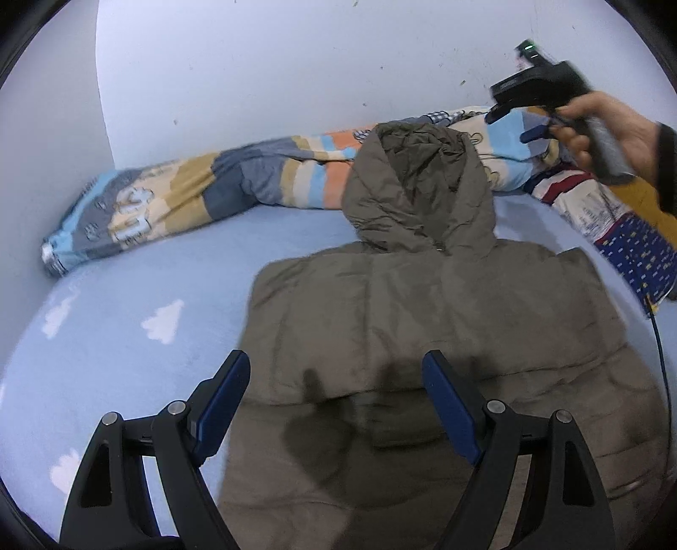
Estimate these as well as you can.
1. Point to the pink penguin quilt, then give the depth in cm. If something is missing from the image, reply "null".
null
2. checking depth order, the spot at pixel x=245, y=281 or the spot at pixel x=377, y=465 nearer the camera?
the spot at pixel x=377, y=465
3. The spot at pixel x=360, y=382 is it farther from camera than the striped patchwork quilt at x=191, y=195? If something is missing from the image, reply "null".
no
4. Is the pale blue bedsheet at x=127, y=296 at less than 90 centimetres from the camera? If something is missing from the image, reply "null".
yes
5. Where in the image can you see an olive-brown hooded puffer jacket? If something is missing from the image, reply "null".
x=423, y=322
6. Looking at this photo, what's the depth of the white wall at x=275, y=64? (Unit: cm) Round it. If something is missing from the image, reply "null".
approximately 66 centimetres
